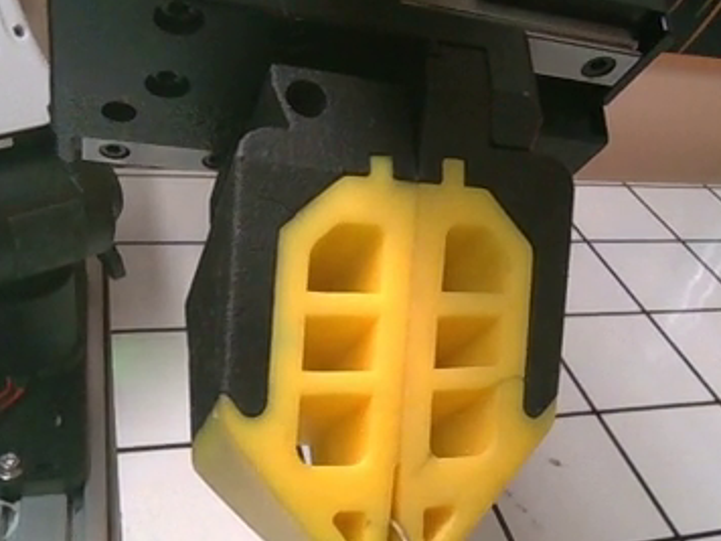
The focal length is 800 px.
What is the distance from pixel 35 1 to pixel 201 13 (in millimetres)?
613

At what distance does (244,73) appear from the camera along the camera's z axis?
0.406 ft

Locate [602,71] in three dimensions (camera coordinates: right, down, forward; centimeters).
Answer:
(4.4, -3.6, 14.9)

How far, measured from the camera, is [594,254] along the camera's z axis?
2.234 feet

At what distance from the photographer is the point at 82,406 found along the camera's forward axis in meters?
0.43

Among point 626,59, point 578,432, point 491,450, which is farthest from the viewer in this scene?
point 578,432

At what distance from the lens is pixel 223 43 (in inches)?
4.63

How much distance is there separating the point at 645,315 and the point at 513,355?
53.5cm

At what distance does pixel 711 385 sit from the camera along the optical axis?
0.56m

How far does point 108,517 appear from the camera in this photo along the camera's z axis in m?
0.39

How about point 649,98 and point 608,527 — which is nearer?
point 608,527

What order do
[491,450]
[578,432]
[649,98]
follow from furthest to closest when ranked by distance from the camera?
1. [649,98]
2. [578,432]
3. [491,450]

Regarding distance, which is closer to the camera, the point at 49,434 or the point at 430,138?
the point at 430,138

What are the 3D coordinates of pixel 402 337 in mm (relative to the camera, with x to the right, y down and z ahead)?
(6, 10, 113)

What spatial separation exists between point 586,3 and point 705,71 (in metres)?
0.80

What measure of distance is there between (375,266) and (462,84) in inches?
1.22

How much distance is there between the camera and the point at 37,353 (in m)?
0.42

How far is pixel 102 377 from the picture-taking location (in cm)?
46.5

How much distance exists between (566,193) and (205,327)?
0.06 m

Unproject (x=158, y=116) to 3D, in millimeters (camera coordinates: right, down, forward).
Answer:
(-32, -25, 131)

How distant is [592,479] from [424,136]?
1.294 ft

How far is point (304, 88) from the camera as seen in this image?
119mm

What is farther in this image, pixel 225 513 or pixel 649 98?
pixel 649 98
